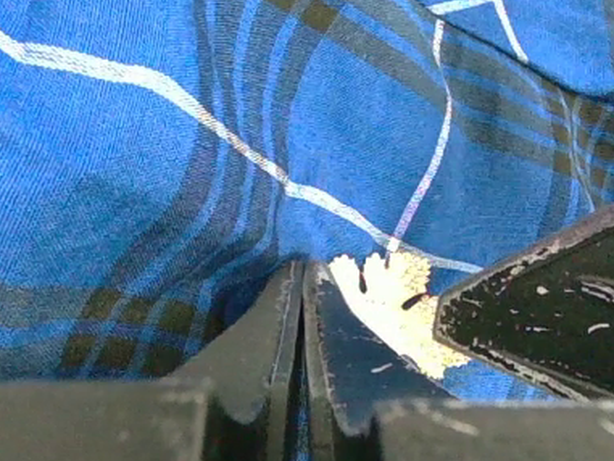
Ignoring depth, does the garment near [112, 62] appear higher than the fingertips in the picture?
Yes.
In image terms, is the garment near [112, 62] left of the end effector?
Yes.
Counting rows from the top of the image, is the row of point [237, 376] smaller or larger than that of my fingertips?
Larger.
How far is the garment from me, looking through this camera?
100 millimeters.
